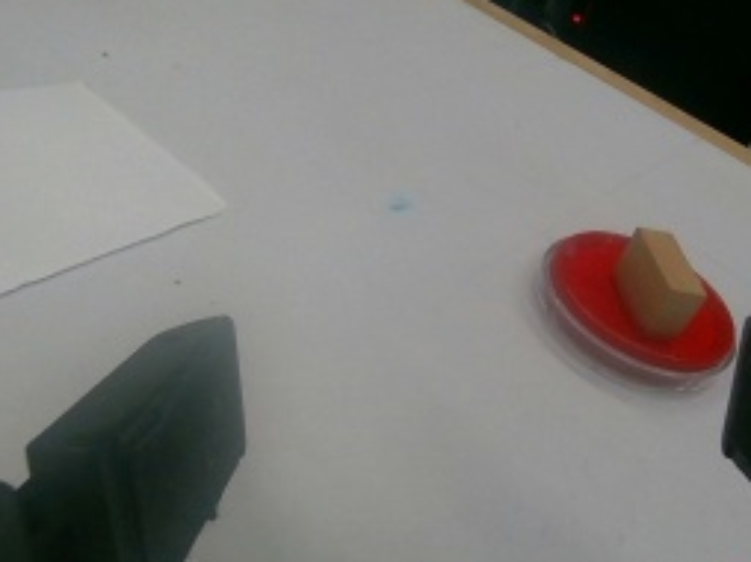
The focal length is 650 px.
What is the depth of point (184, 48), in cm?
31.6
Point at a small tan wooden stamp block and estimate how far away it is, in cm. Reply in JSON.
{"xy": [663, 282], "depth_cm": 21.6}
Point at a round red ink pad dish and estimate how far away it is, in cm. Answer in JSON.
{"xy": [583, 315], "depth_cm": 22.8}
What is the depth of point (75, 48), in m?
0.287
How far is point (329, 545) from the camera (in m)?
0.154
